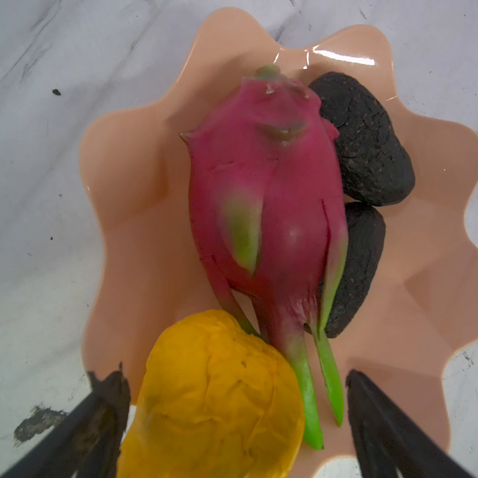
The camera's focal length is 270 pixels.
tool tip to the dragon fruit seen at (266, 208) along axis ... 0.047 metres
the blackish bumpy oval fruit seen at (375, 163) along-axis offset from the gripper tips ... 0.097 metres
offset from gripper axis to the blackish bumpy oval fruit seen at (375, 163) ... 0.079 metres to the right, then 0.052 metres up
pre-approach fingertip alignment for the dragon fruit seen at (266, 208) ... 0.010 metres to the right, then 0.045 metres up
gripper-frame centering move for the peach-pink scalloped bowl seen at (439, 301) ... 0.139 metres to the right, then 0.036 metres down
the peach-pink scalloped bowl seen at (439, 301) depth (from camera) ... 0.189 metres
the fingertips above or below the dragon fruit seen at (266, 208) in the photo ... below
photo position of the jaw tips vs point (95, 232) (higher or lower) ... lower
